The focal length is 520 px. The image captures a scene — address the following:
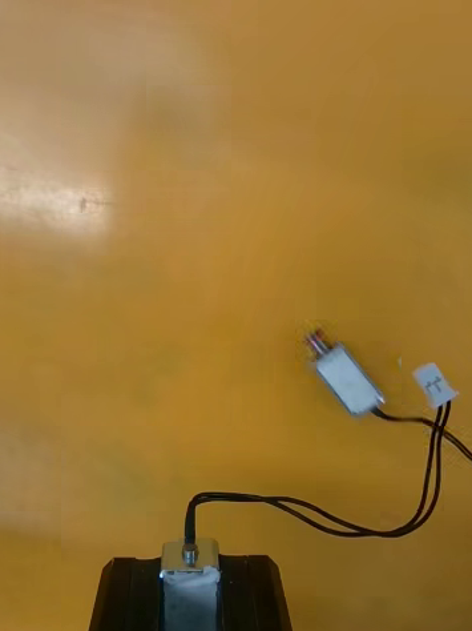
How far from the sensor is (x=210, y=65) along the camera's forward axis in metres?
0.154

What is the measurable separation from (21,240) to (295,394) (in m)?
0.100

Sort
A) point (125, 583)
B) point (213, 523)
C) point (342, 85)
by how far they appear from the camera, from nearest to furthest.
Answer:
point (125, 583)
point (342, 85)
point (213, 523)

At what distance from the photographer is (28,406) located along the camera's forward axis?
0.556 ft

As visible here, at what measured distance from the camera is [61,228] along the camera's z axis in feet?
0.528

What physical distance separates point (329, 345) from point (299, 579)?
8.3 centimetres

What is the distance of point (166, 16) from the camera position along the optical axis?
0.152m

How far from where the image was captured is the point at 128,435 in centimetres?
17.1

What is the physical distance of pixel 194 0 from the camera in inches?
5.97

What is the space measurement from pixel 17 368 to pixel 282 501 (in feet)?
0.324

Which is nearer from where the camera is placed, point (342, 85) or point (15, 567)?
point (342, 85)

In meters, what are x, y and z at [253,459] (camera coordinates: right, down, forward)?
(0.006, 0.048, 0.173)

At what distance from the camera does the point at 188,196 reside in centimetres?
16.0

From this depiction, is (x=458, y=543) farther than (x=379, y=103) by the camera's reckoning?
Yes

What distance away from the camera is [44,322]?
0.542ft

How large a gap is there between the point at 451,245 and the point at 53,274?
123mm

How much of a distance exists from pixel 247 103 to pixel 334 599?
166 millimetres

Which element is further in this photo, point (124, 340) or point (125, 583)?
point (124, 340)

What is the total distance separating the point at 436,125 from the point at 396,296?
0.051m

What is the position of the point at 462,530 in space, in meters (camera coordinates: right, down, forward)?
(0.075, 0.072, 0.177)

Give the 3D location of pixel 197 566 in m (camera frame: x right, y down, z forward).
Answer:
(-0.007, 0.049, 0.100)

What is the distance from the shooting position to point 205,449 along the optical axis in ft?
0.566

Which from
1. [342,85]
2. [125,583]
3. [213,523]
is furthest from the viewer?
[213,523]
